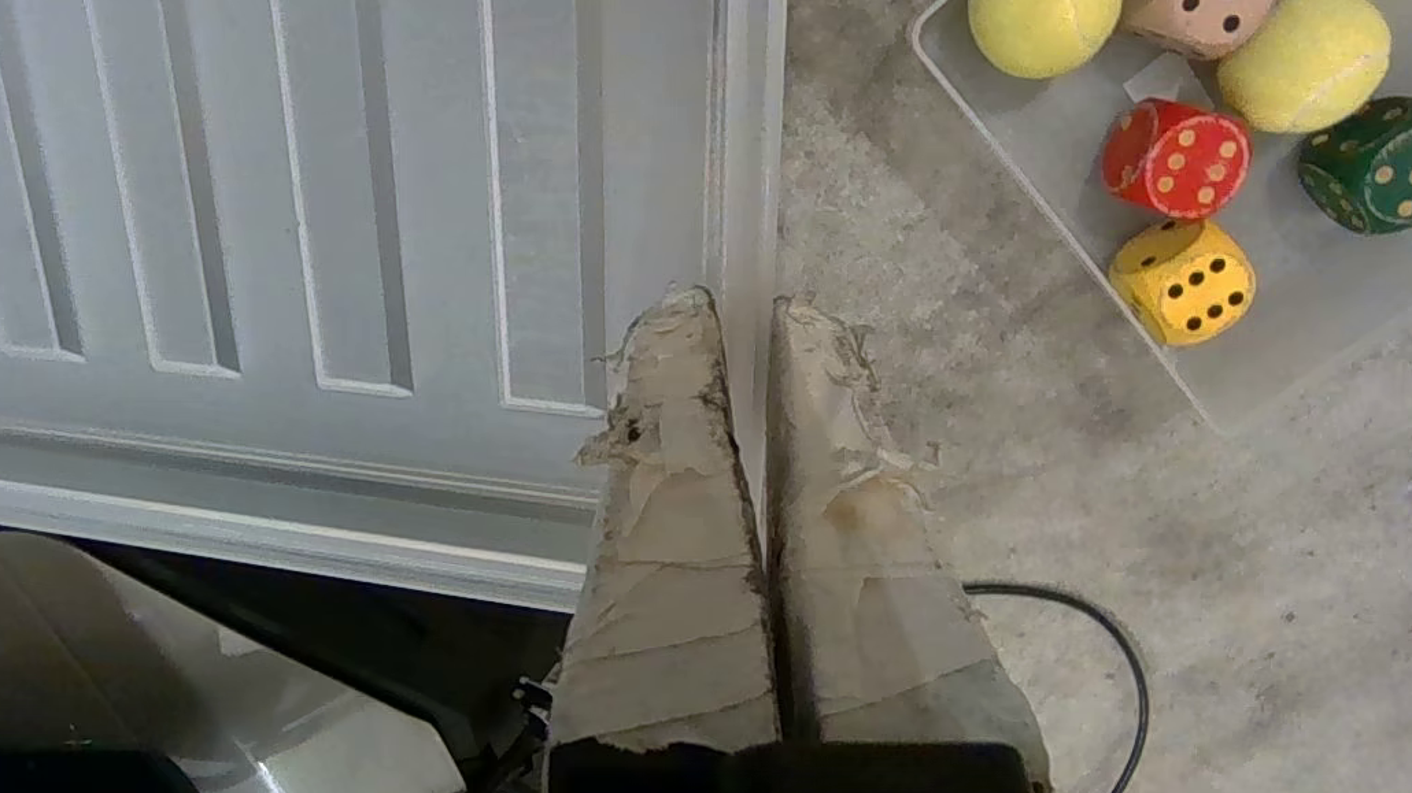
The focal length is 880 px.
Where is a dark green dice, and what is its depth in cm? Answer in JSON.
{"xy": [1383, 165], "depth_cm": 39.9}
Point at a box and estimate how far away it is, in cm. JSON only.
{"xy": [1348, 285], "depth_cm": 43.0}
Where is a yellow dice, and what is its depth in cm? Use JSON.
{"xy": [1183, 271], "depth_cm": 42.4}
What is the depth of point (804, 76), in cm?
44.5
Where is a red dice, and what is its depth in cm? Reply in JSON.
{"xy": [1176, 155], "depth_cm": 40.4}
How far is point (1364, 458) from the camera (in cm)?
51.4
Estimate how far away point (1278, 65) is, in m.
0.385
